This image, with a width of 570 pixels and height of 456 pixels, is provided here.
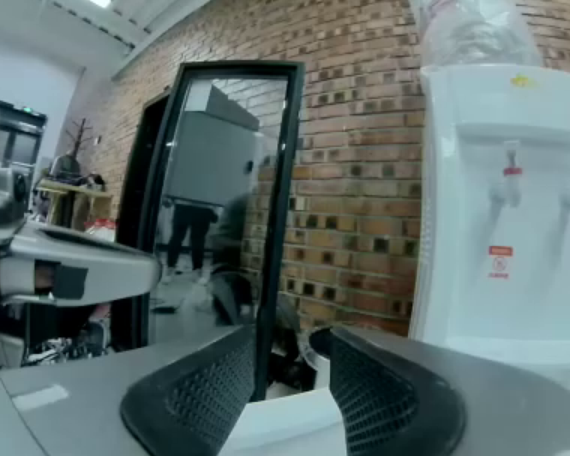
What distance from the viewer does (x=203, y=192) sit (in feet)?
1.897

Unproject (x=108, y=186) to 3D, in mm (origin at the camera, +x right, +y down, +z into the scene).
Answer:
(-1603, -357, 1736)

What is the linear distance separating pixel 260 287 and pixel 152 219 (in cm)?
33.0

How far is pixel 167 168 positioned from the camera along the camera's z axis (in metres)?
0.561

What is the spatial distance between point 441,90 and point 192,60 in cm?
172.7

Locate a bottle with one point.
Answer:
[462,2]

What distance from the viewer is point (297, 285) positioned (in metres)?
0.792

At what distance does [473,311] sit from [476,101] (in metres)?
0.281

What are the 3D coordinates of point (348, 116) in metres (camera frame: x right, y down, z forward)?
(0.230, -0.404, 0.743)

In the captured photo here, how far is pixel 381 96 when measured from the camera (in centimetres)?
68.4

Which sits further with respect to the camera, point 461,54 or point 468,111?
point 461,54

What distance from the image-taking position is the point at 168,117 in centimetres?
55.0

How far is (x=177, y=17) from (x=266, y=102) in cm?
230.8

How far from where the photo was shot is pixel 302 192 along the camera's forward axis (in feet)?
2.668

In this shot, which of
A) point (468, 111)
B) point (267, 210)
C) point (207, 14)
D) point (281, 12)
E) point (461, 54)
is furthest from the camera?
point (207, 14)

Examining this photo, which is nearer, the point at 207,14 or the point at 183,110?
the point at 183,110

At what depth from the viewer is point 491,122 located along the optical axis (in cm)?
20.9

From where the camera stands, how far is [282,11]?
959mm
